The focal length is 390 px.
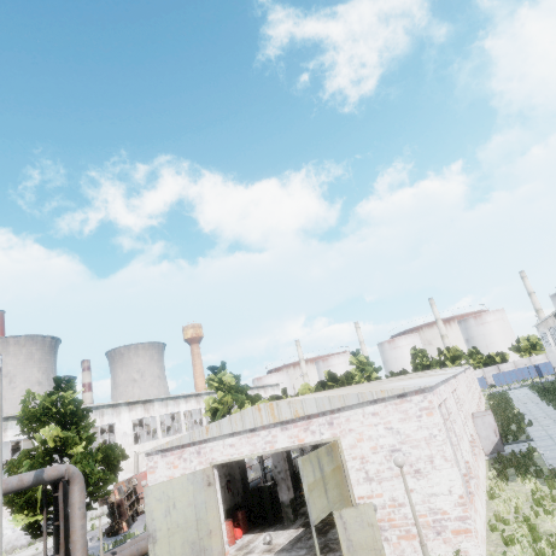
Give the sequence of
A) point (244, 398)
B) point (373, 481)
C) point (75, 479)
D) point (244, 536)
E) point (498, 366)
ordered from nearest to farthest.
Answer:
point (373, 481)
point (75, 479)
point (244, 536)
point (244, 398)
point (498, 366)

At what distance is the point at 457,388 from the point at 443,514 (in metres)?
11.5

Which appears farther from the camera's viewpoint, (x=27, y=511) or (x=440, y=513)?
(x=27, y=511)

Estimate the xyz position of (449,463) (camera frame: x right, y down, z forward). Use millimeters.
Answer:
(5363, 5818, 11863)

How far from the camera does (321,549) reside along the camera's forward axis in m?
15.0

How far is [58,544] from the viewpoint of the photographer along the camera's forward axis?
53.2ft

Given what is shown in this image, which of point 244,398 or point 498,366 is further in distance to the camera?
point 498,366

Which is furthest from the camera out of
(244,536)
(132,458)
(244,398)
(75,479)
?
(132,458)

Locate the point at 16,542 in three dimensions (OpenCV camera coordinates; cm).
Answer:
(-1972, 2010, 3081)

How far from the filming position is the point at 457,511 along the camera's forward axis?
37.8ft

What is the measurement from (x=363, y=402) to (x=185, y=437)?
25.6ft

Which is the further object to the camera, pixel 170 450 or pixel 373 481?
pixel 170 450

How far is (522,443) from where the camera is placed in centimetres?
2368

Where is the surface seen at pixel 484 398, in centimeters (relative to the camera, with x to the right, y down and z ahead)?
(2868, 1686, 5231)

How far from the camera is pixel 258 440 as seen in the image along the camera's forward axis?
49.5ft

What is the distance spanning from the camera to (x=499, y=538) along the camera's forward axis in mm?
12218

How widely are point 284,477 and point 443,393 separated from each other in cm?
956

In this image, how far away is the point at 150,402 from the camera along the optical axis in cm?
4605

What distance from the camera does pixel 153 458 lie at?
17.3 metres

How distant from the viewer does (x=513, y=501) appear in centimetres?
1465

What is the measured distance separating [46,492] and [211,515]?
7088 mm

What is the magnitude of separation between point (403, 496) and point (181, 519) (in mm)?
7951

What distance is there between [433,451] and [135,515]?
2829 centimetres
